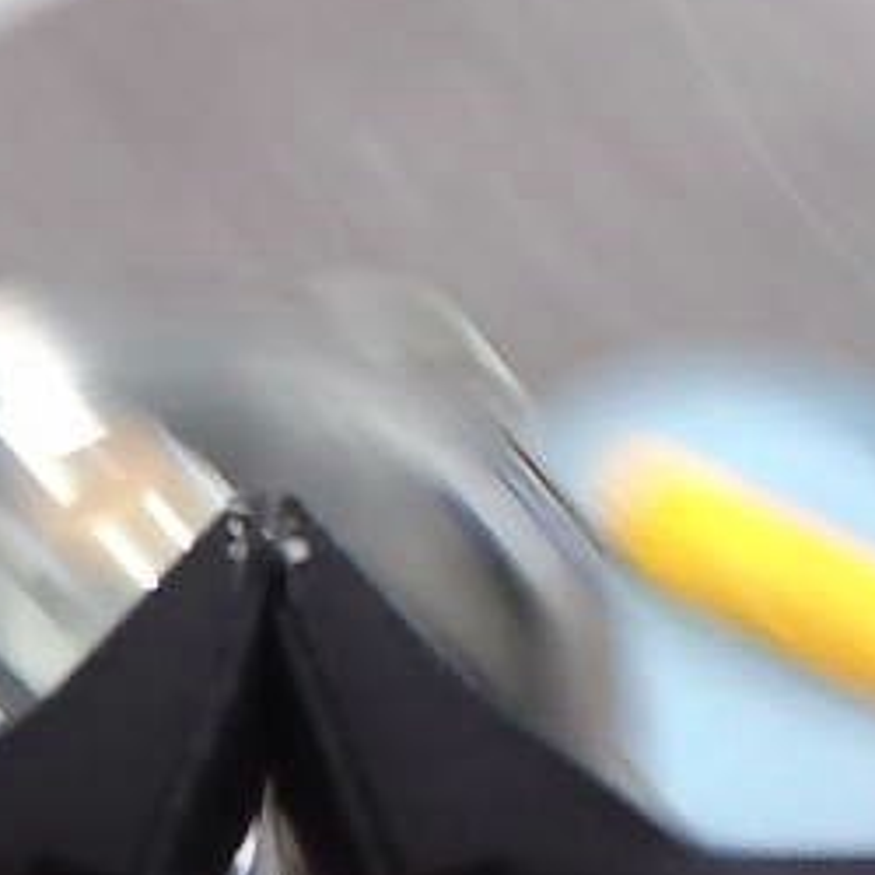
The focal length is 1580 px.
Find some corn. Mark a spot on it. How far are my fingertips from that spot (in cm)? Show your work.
Where the fingertips would meet: pixel (262, 550), depth ≈ 13.3 cm
Corn: pixel (862, 621), depth ≈ 51.2 cm
Ahead = object depth - fingertip depth = 51.2 - 13.3 = 37.9 cm
Right of the fingertips ≈ 19.2 cm
Down from the fingertips ≈ 9.9 cm
Total distance = sqrt(ahead^2 + right^2 + down^2) = sqrt(37.9^2 + 19.2^2 + 9.9^2) = 43.6 cm
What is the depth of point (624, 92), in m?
0.786
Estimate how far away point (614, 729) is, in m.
0.374
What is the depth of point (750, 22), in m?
0.819
